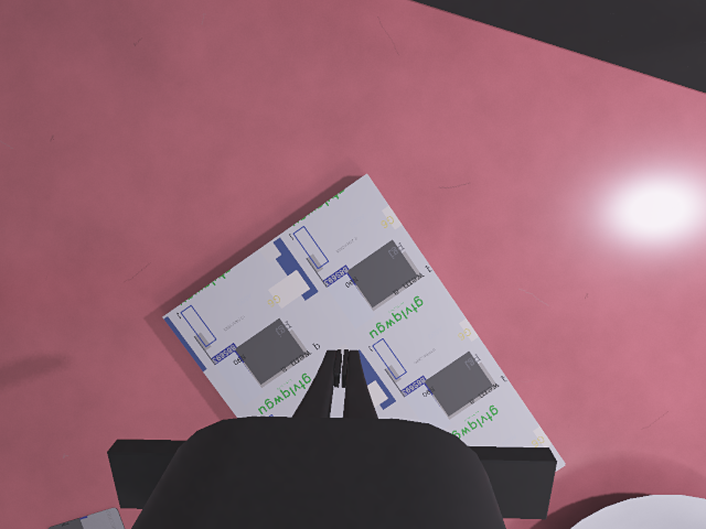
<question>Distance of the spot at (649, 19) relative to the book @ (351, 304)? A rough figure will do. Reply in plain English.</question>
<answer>roughly 64 cm</answer>
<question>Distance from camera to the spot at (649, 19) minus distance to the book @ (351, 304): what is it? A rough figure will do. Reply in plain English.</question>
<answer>Roughly 30 cm farther from the camera.</answer>
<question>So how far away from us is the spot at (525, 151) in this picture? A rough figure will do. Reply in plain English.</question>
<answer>Depth: 29 cm.</answer>
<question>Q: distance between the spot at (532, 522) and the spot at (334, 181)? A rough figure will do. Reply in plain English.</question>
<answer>Around 29 cm, point to point.</answer>
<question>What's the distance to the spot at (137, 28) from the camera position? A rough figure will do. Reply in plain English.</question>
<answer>Depth: 28 cm.</answer>
